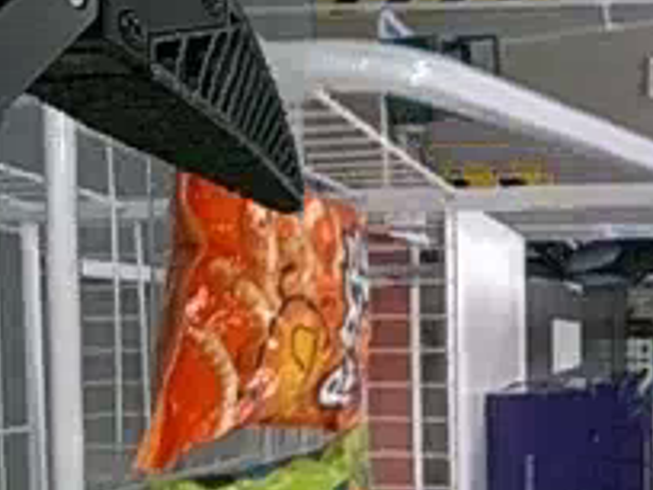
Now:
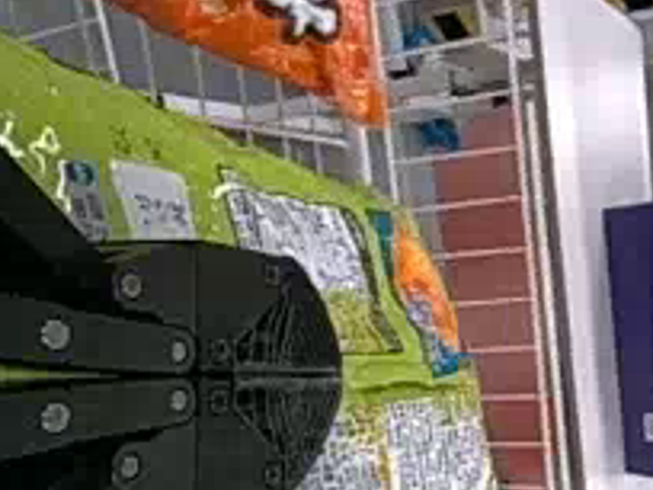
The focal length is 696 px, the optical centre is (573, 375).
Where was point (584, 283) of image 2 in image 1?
[465, 461]
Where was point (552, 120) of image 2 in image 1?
[450, 330]
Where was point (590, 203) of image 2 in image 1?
[475, 389]
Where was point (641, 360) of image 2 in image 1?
out of view
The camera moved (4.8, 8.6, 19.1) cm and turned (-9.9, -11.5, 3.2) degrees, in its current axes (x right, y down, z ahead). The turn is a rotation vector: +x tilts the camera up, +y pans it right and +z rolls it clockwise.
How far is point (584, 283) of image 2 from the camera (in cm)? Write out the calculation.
Match in image 1: (465, 461)
Lens distortion: small
Without the rotation = (465, 461) rotated by (9.9, 11.5, -3.2) degrees = (608, 342)
Shift in y = 342 − 283 = 59 px
Pixels from centre = 342 − 375 = -33 px
Depth = (focal length × move down − pixels from centre × move ahead) ÷ shift = (696 × 8.6 − (-33) × 19.1) ÷ 59 = (5985.6 − (-630.3)) ÷ 59 = 6615.9 ÷ 59 = 112.1 cm
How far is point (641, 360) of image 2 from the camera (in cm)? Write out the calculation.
Match in image 1: out of view, so can't triangulate
Depth ≈ 124.2 cm
